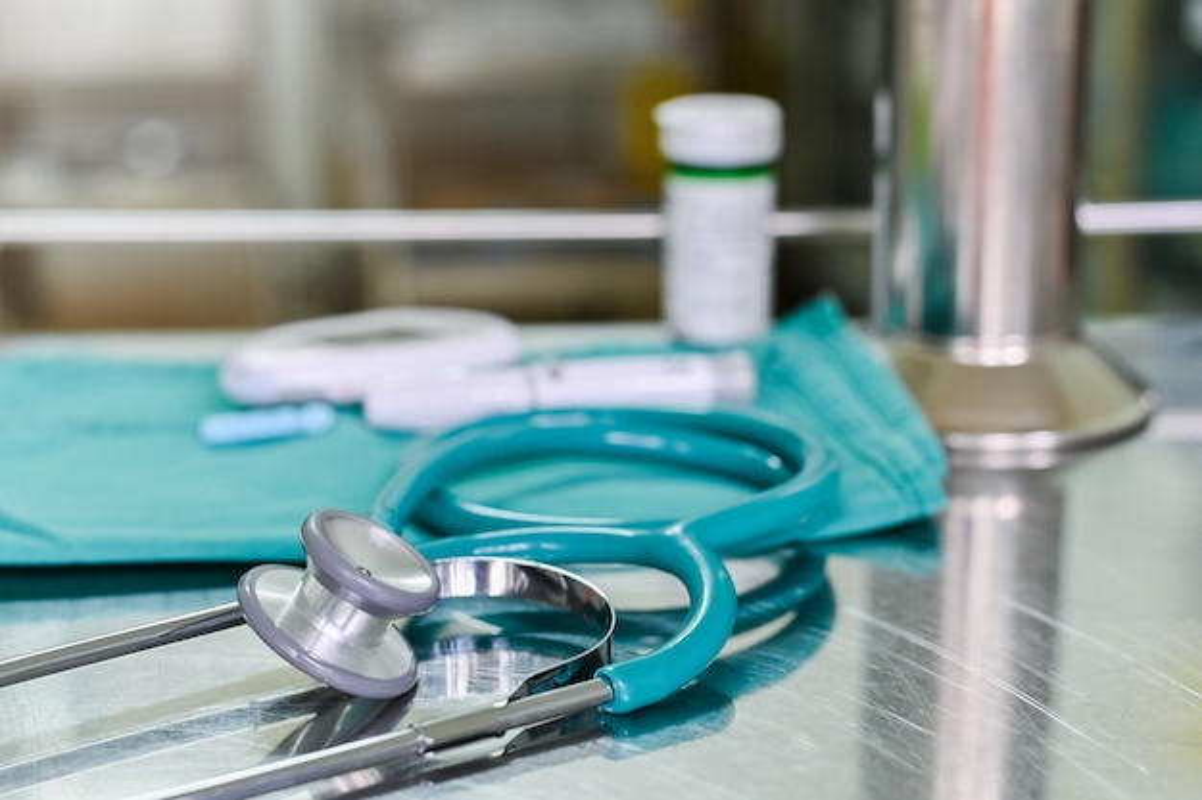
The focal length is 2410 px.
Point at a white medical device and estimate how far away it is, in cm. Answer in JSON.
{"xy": [563, 390], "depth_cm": 75.1}
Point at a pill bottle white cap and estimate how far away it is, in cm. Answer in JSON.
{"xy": [719, 129], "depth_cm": 80.2}
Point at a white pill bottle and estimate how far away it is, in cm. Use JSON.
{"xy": [719, 215], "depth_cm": 81.1}
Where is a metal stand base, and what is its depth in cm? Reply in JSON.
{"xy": [1022, 400], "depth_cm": 74.6}
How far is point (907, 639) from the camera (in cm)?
62.3
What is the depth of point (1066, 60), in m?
0.743
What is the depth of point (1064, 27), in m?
0.740
